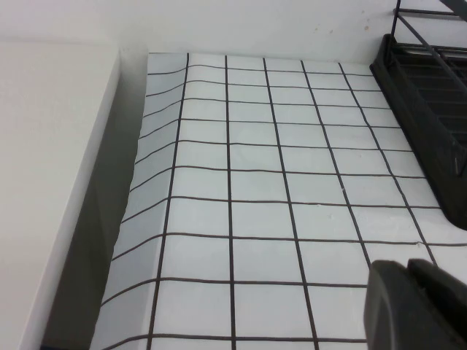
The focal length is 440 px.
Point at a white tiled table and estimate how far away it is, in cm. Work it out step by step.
Location: (255, 189)
Opposite edges: (128, 202), (436, 202)
Size in the image = 436 − 128 = 308 px
Physical size ≈ 26.2 cm
Depth = focal length × physical size / size in the image = 440 × 26.2 / 308 = 37.4 cm
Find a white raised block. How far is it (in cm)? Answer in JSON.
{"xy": [51, 183], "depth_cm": 36.4}
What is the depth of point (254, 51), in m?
0.584
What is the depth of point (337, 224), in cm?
35.5
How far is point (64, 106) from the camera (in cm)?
45.6
